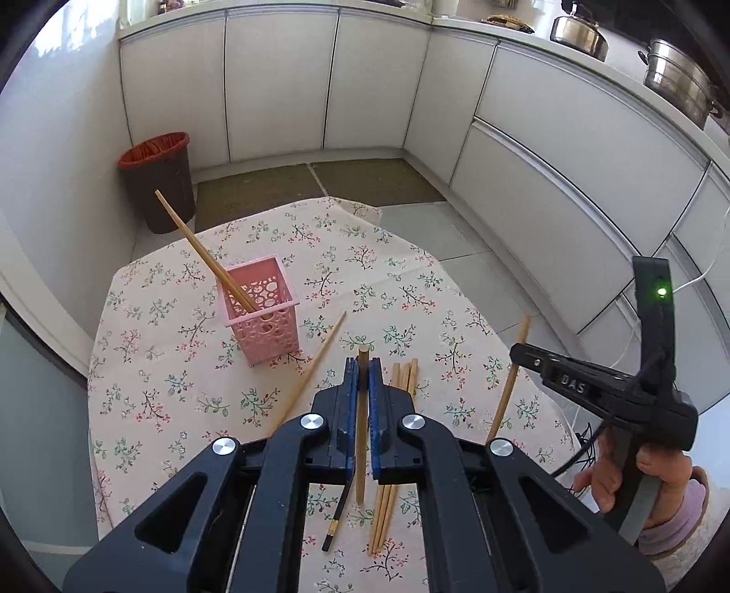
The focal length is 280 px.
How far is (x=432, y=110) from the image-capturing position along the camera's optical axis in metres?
0.95

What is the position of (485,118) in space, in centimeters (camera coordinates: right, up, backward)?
(40.3, 60.1, -73.8)

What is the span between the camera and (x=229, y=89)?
0.71 meters

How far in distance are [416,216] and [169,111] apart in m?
1.03

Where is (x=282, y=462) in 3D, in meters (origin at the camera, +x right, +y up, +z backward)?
(-0.020, -0.039, -0.057)

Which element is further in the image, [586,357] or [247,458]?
[586,357]

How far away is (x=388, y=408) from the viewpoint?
0.09 metres

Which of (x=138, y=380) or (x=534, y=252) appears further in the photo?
(x=534, y=252)

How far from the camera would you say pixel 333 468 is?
6.2 cm

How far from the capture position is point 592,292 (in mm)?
574

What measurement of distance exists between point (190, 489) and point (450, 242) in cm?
99.1

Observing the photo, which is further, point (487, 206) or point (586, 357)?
point (487, 206)

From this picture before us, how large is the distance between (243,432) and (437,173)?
44.59 inches

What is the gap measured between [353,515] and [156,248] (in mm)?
940

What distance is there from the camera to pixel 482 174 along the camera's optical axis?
2.785ft

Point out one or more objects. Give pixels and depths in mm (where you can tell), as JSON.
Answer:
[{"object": "brown mat", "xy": [357, 179], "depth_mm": 1114}, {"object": "gold band", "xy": [335, 522]}, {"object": "green indicator light", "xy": [662, 291]}, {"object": "cream floral tablecloth", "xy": [388, 274], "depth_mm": 446}]

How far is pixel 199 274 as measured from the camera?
1.259ft

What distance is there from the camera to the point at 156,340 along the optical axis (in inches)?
12.23
